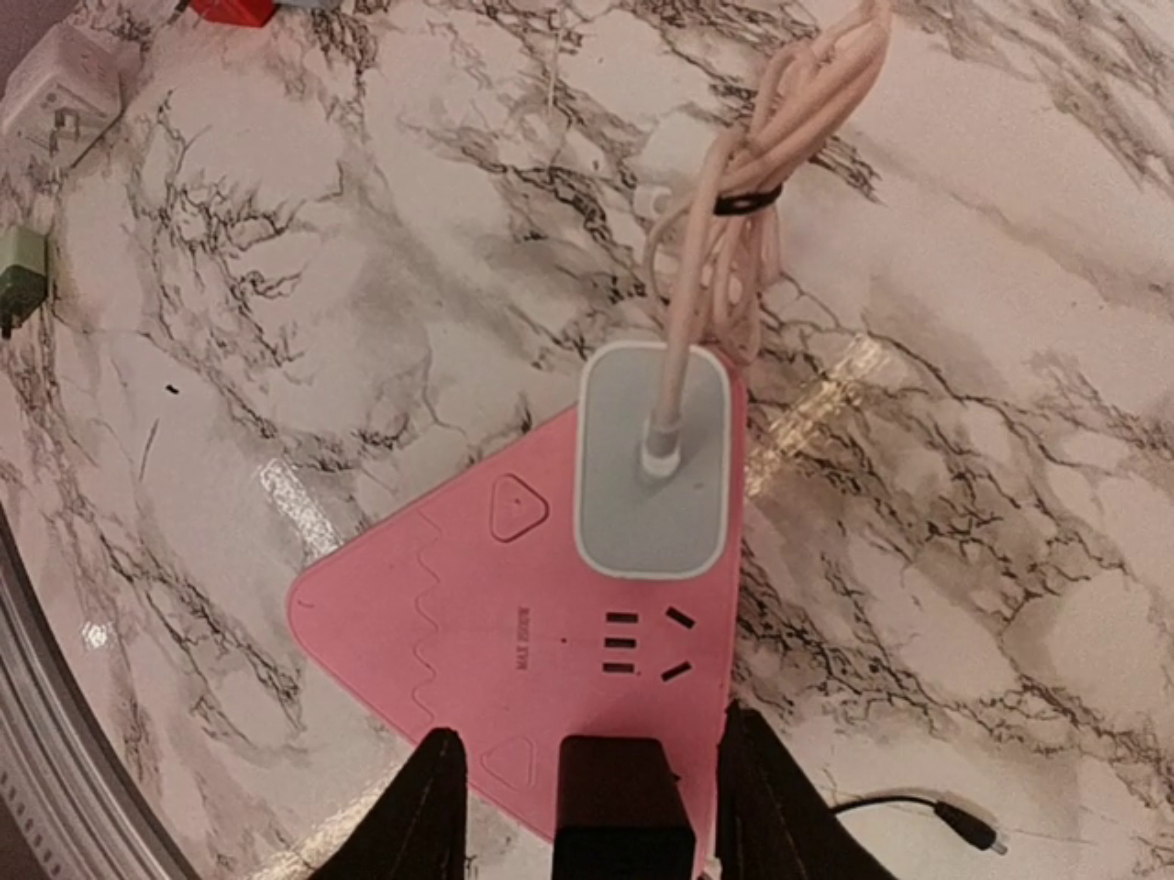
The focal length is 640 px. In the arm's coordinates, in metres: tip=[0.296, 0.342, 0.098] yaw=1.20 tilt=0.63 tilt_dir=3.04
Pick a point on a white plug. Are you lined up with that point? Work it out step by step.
White plug: at (70, 110)
Spot straight below the gripper: (620, 681)
Gap right in the image ≈ -0.284 m
Gap up in the image ≈ 0.248 m
Image right, in the arm's axes = (cos(yaw), sin(yaw)) = (cos(1.20), sin(1.20)) = (0.362, 0.932)
Image up, in the arm's axes = (-sin(yaw), cos(yaw)) = (-0.932, 0.362)
Move = gap right × image right + gap up × image up = -0.284 × (0.362, 0.932) + 0.248 × (-0.932, 0.362) = (-0.334, -0.175) m
New position = tip + move = (0.296, 0.342) + (-0.334, -0.175) = (-0.038, 0.167) m
Length of the move = √((-0.334)² + (-0.175)²) = 0.377 m
Lined up (within 0.02 m)? 0.377 ≥ 0.02, so no
